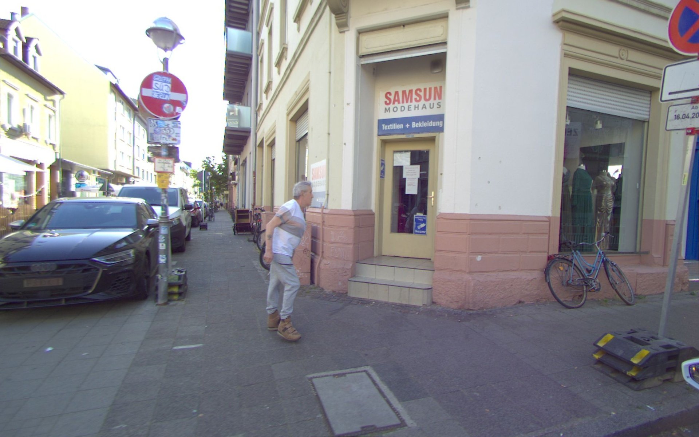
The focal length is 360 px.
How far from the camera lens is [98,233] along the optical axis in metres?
4.48

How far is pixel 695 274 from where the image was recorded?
6.61 meters

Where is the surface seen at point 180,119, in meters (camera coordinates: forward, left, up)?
(4.88, 2.34, 1.33)

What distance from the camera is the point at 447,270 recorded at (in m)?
4.88

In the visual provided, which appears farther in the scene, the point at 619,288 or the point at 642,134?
the point at 642,134

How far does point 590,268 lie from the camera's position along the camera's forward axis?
5.47 meters

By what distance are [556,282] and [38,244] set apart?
6773mm

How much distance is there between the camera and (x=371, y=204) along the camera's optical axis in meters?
6.34

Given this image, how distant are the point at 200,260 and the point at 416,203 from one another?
6.53 m

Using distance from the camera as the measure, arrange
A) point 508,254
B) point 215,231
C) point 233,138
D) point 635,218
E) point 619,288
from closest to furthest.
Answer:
point 508,254 → point 619,288 → point 635,218 → point 215,231 → point 233,138

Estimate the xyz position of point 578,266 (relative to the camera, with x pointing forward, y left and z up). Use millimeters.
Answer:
(5412, -3413, -652)

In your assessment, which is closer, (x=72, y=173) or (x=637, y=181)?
(x=637, y=181)

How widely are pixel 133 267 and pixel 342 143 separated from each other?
131 inches

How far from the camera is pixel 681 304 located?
5.25 meters

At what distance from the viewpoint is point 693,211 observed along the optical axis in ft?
23.4

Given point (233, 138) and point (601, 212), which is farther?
point (233, 138)

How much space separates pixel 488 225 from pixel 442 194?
2.46 ft

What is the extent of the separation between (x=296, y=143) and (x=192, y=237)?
19.1ft

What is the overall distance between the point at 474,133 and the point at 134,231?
4693 millimetres

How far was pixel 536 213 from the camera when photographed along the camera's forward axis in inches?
208

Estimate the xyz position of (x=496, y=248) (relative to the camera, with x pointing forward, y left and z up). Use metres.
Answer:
(5.03, -2.02, -0.36)

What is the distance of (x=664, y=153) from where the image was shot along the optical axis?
6308 millimetres

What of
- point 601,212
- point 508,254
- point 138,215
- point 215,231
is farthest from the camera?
point 215,231
